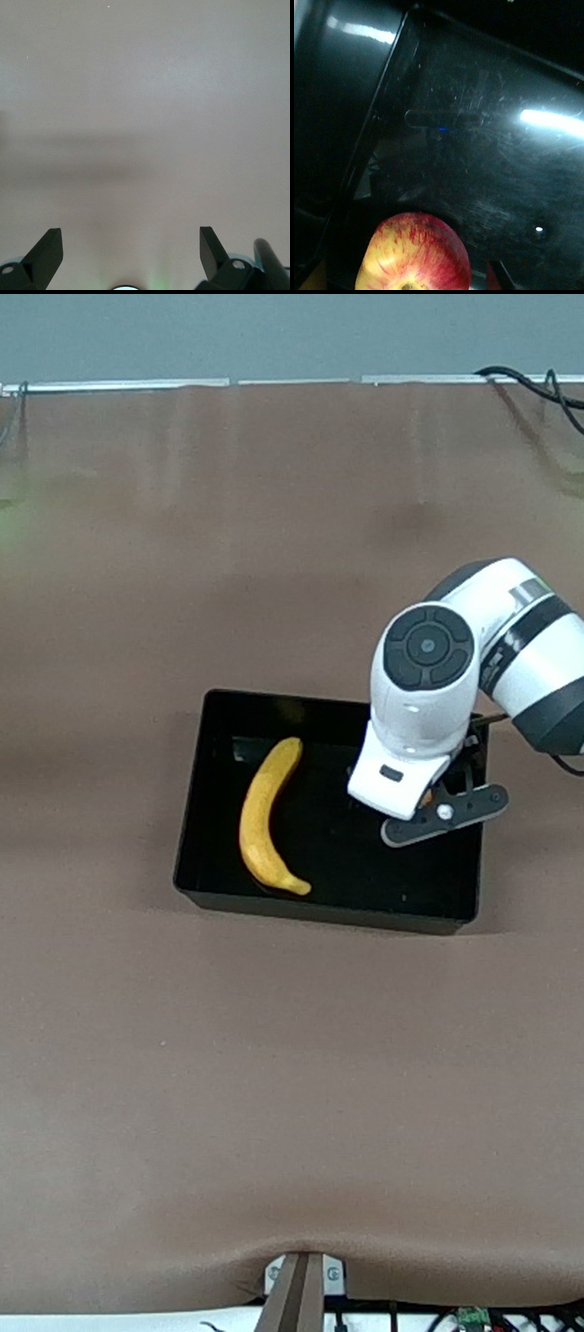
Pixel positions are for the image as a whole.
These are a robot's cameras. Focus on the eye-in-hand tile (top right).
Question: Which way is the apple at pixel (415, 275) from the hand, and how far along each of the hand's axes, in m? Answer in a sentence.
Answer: 0.006 metres to the right, 0.009 metres up and 0.018 metres back to get there.

